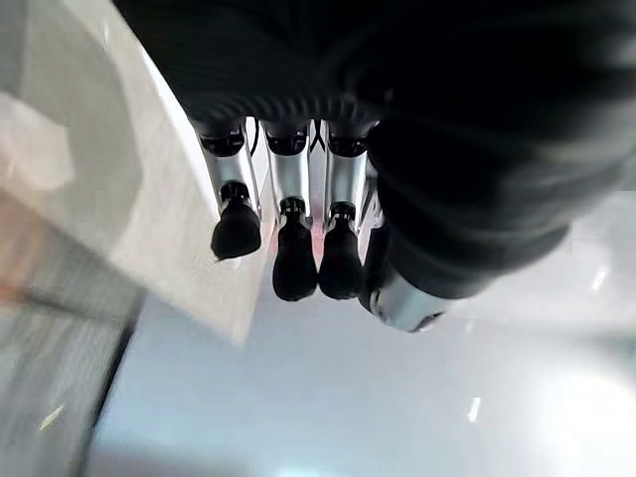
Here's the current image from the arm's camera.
(1) Estimate the camera's range to the surface at column 113, row 81.
Solution: 0.184 meters.
(2) What's the camera depth reading for the surface at column 524, row 232?
Solution: 0.068 meters.
(3) What distance is the surface at column 64, row 197 from the camera at?
Solution: 0.207 meters.
(4) Do you think the surface at column 246, row 111 or the surface at column 149, row 79 is closer to the camera?
Solution: The surface at column 246, row 111.
